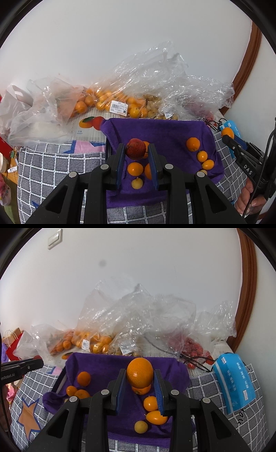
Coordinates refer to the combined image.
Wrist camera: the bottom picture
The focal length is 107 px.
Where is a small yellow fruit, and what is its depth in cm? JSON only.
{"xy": [141, 426], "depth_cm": 15.7}
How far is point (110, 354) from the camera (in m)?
0.299
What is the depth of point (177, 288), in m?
0.309
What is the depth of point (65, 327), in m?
0.432
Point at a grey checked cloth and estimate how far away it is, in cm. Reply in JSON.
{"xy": [203, 386], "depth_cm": 22.4}
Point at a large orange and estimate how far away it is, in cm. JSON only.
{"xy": [140, 372], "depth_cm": 10.8}
